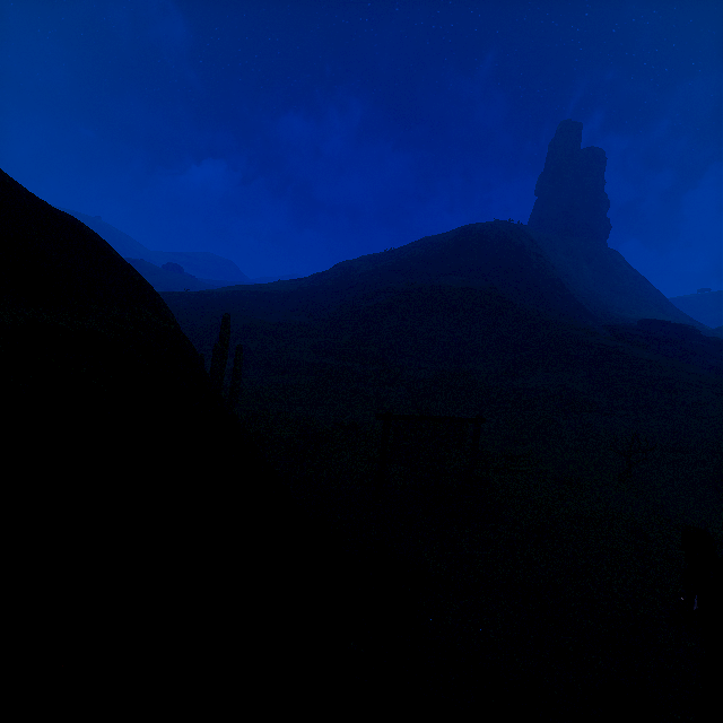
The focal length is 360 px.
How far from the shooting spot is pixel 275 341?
32375mm

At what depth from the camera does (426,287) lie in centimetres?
3662

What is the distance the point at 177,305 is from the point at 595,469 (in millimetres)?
42761

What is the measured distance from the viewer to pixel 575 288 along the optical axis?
186ft

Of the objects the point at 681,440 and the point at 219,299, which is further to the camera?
the point at 219,299

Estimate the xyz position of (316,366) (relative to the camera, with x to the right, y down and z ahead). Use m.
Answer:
(-3.37, 0.38, 27.27)

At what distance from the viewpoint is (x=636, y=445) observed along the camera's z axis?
707 inches

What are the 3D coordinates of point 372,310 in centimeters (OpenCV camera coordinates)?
(104, -499, 3512)

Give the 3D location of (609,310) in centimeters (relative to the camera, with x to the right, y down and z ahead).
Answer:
(3732, -774, 5441)

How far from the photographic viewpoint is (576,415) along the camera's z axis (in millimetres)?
21875

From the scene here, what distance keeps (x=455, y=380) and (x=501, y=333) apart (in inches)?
339

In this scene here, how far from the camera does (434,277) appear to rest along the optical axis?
43.8 metres

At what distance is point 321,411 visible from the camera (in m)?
18.2

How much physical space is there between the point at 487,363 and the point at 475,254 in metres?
22.7

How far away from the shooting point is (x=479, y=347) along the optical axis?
103ft

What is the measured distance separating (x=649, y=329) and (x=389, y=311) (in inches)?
1209

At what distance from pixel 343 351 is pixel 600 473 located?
64.0 ft

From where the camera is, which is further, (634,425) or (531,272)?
(531,272)

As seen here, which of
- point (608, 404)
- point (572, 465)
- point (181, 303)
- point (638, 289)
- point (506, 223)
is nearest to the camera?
point (572, 465)

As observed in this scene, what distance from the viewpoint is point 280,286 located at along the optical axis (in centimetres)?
5297

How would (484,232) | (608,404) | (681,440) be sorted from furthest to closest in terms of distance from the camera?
1. (484,232)
2. (608,404)
3. (681,440)

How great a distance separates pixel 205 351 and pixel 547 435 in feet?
88.6

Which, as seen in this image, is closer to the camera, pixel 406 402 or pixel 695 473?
pixel 695 473
